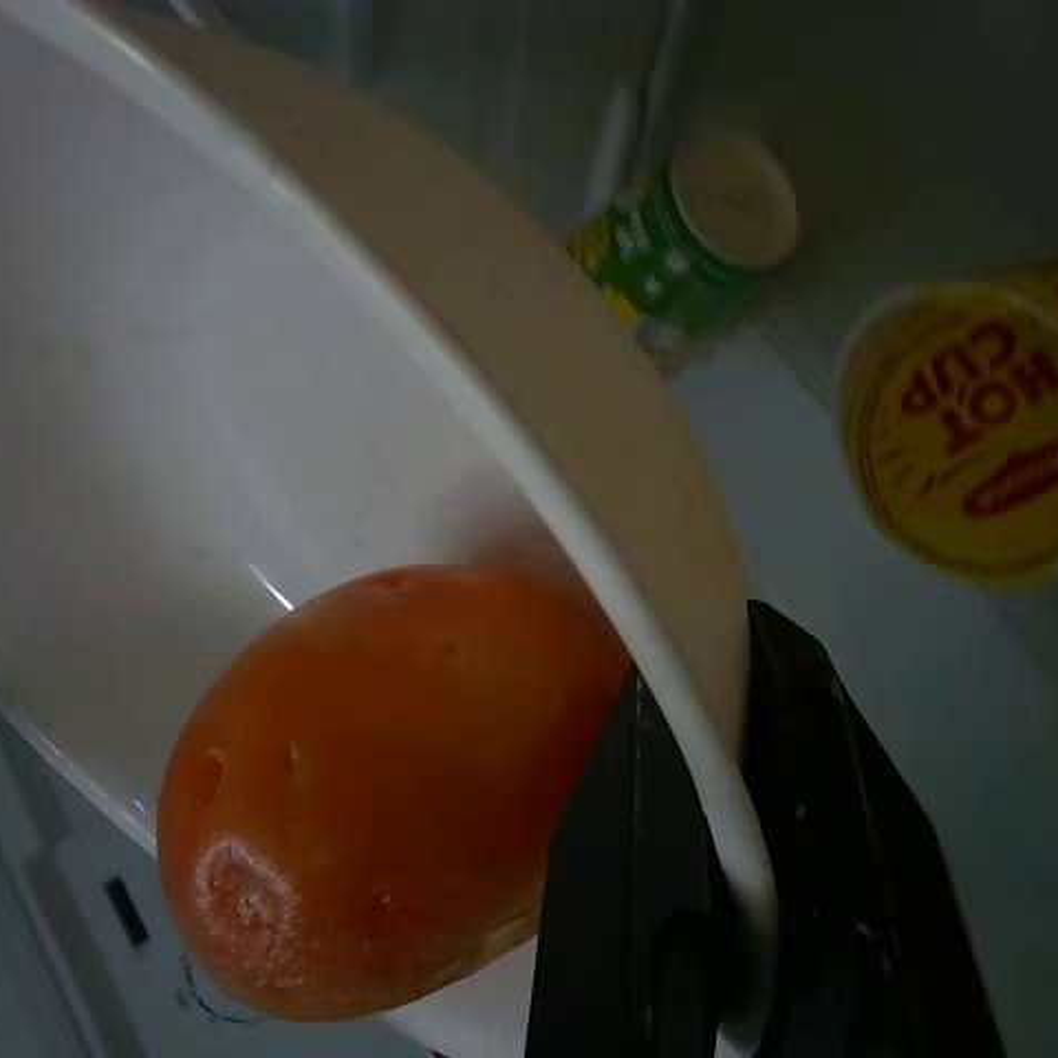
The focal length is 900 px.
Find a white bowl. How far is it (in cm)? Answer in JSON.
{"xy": [162, 241], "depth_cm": 12.4}
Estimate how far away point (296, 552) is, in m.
0.167
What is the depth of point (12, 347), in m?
0.141
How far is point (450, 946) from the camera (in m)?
0.101
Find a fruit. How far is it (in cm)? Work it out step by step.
Pixel: (373, 776)
Edge pixels: (292, 1016), (449, 567)
Size in pixels = √((449 - 292)² + (1016 - 567)²) = 476 px
Actual size ≈ 5.4 cm
Depth = focal length · actual size / size in pixels = 900 · 5.4 / 476 = 10.2 cm
